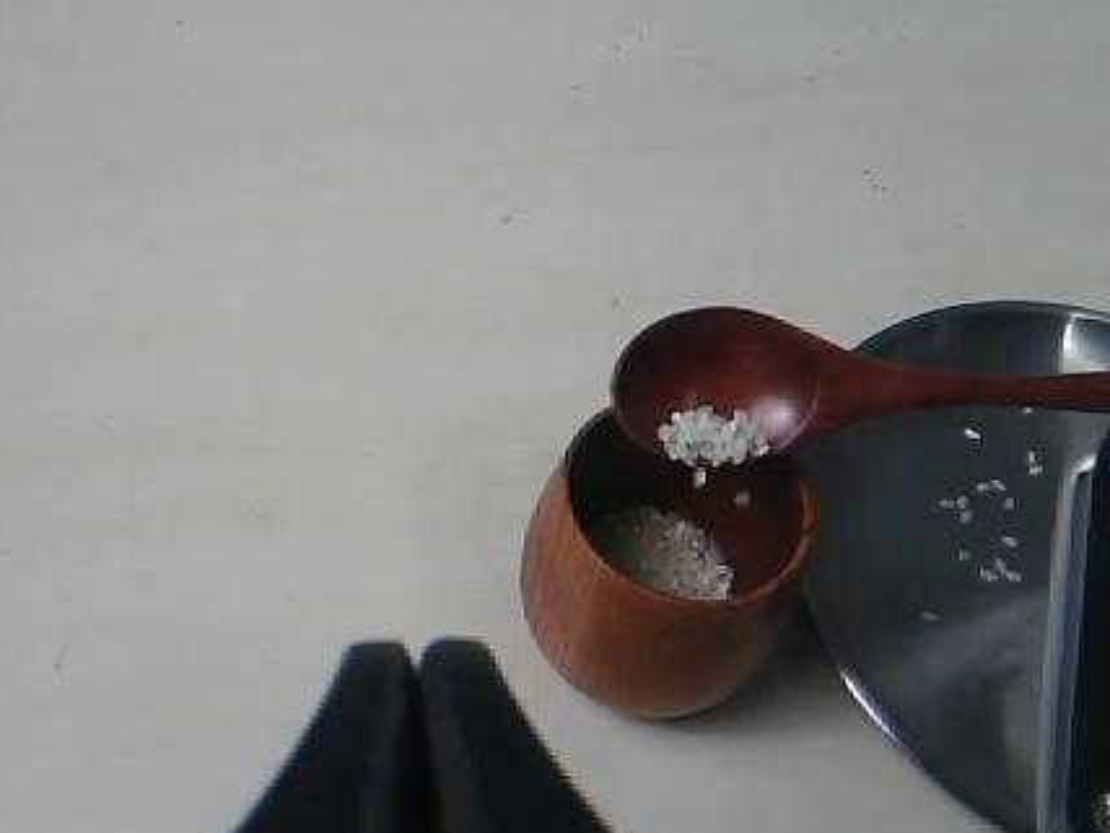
Question: The little rice seen at <709, 439> — how long is it (millimeters)?
Answer: 27 mm

Question: open gripper how much for the little rice seen at <709, 439> (millimeters)?
Answer: 17 mm

Question: Which is closer to where the photo was taken from, the brown wooden cup seen at <652, 616> or the flat steel plate seen at <950, 616>?
Answer: the brown wooden cup

